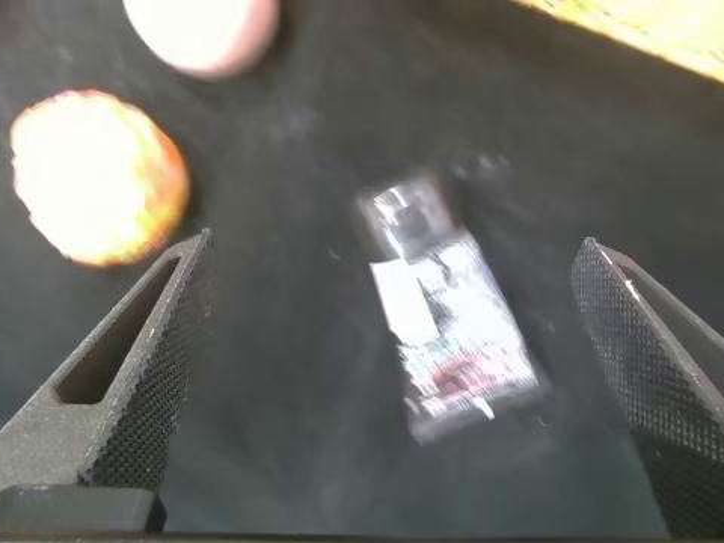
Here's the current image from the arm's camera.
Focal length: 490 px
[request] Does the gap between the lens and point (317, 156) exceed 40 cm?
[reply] No
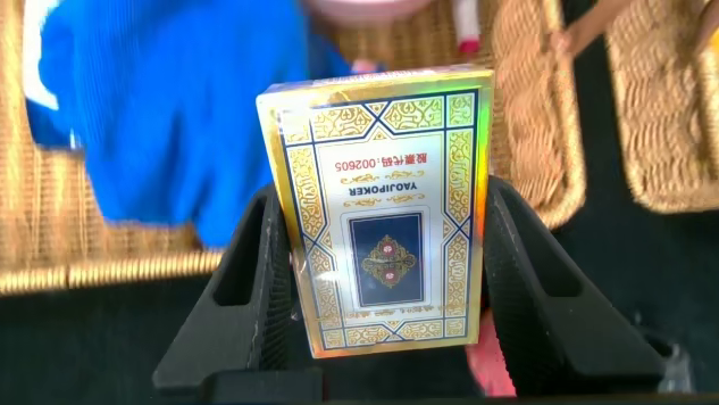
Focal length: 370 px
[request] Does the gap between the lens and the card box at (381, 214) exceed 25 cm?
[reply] No
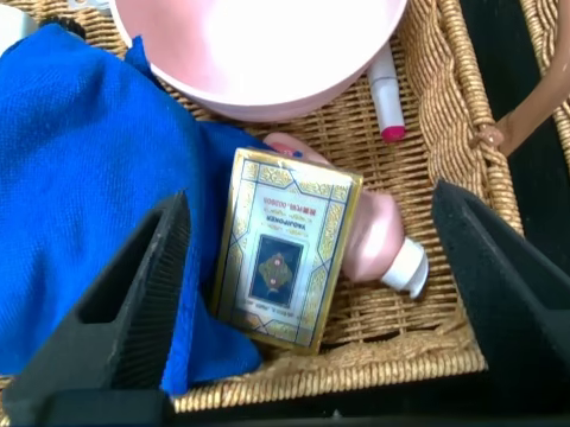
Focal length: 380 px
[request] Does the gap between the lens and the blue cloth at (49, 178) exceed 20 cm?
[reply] No
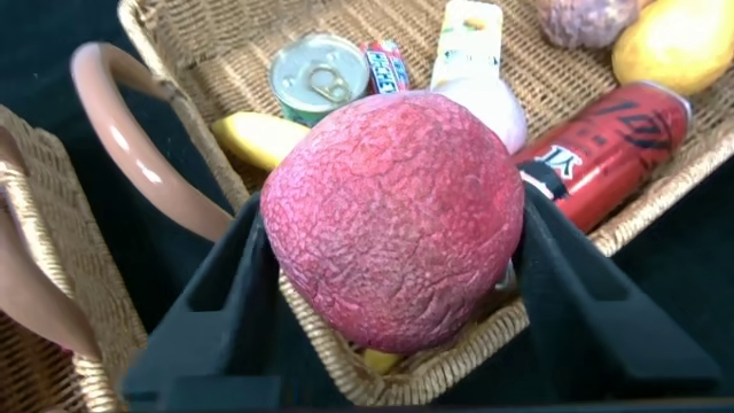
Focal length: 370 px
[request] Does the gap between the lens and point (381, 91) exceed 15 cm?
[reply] Yes
